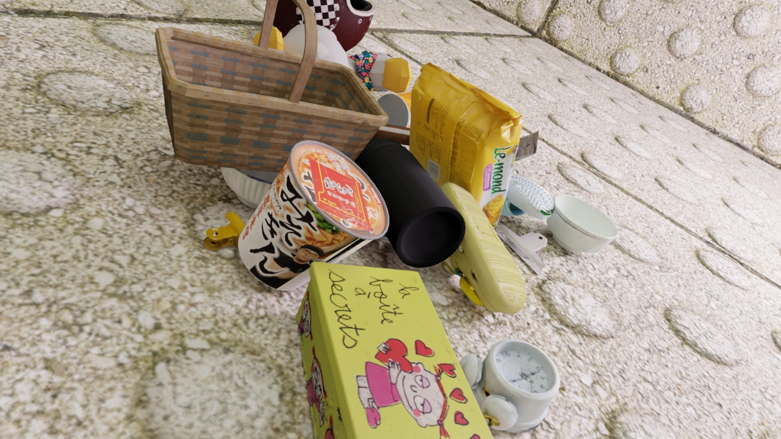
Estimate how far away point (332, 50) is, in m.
0.900
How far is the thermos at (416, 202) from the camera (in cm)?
70.9
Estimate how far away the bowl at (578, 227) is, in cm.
92.9
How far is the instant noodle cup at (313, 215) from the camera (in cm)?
57.8
